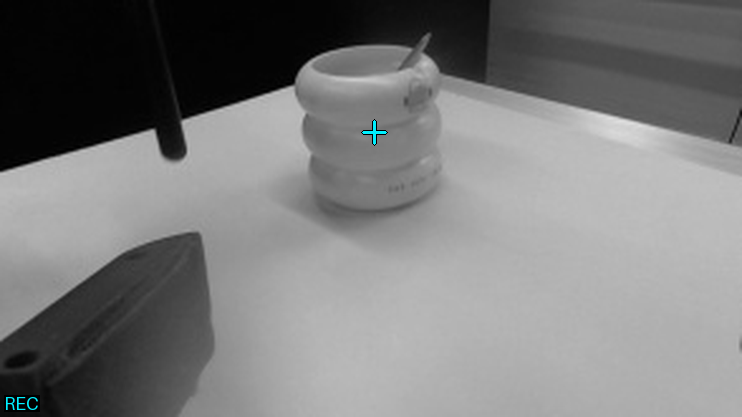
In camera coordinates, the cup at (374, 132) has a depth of 14.4 in.
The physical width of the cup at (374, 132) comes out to 3.8 in.
